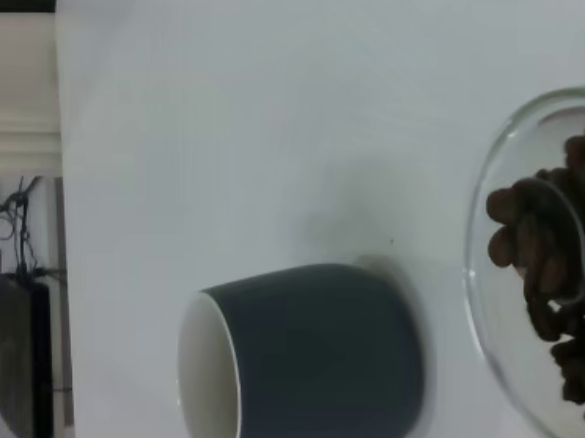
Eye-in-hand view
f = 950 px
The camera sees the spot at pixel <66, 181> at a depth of 103.2 cm.
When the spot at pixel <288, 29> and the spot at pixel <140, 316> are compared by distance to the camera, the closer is the spot at pixel <288, 29>.
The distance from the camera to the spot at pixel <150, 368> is 79.6 cm.
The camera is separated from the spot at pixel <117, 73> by 83.5 cm.
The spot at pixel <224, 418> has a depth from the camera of 43.8 cm.
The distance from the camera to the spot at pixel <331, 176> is 49.0 cm.
